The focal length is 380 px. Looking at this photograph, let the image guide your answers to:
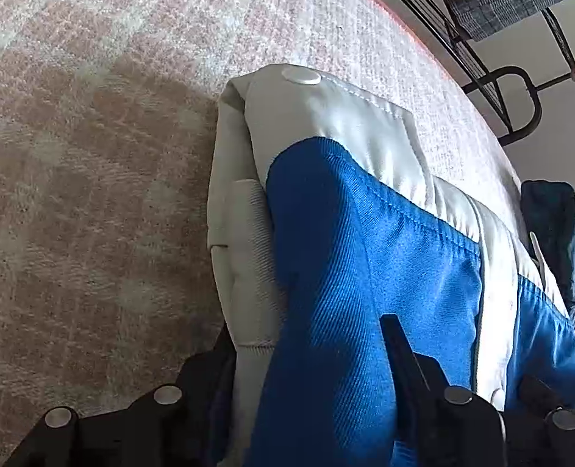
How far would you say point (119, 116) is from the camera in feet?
0.466

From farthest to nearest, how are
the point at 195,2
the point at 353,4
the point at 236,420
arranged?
the point at 353,4 > the point at 195,2 > the point at 236,420

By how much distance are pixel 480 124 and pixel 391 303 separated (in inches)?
18.19

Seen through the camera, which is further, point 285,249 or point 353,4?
point 353,4

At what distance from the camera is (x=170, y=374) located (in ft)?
0.416

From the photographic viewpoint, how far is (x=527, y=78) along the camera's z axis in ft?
3.574

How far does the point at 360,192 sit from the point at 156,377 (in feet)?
0.319

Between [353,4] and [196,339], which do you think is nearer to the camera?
[196,339]

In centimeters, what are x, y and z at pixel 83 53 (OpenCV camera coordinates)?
(-9.2, -8.0, 13.7)

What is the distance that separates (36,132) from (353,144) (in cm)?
12.3

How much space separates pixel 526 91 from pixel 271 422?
1.520 m

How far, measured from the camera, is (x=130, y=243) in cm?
13.2

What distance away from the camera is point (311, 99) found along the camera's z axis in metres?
0.136

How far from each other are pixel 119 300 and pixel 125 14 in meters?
0.140

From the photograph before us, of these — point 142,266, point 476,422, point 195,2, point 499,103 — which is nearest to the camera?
point 476,422

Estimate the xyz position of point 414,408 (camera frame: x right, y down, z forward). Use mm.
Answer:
(28, 39, 75)

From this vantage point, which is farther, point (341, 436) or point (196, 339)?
point (196, 339)

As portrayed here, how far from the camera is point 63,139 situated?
0.409 feet

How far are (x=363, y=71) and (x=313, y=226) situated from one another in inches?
8.46

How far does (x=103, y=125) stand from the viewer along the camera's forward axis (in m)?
0.137

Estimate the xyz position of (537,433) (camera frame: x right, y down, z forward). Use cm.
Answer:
(5.5, 4.5, 6.2)

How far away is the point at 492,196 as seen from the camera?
1.320 ft

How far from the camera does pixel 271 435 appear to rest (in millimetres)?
80
